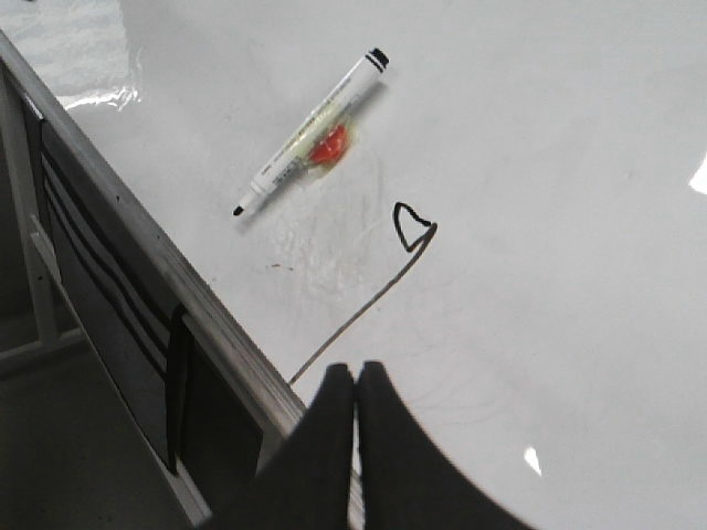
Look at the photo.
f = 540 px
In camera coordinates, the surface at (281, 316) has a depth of 33 cm.
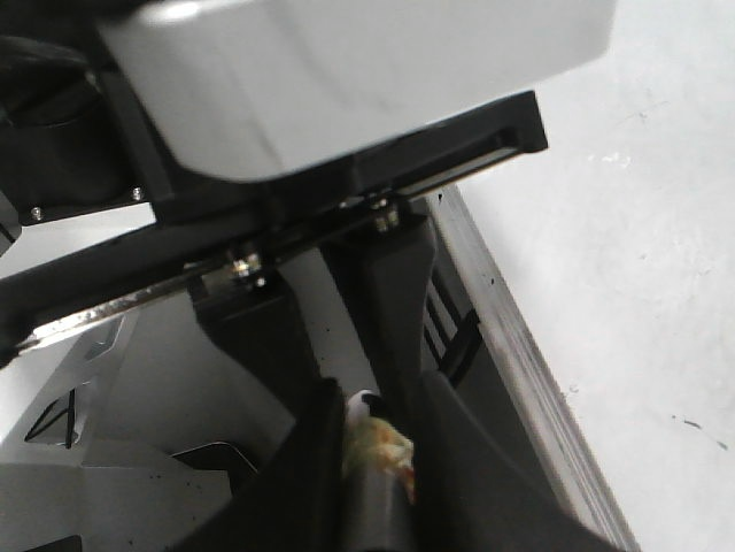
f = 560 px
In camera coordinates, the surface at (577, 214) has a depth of 27 cm.
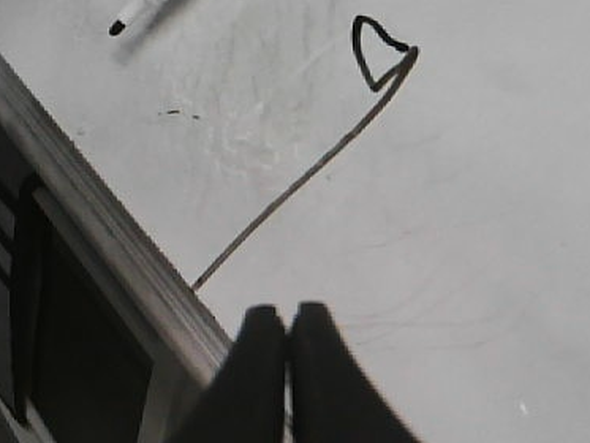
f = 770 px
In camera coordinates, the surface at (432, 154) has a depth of 27 cm.
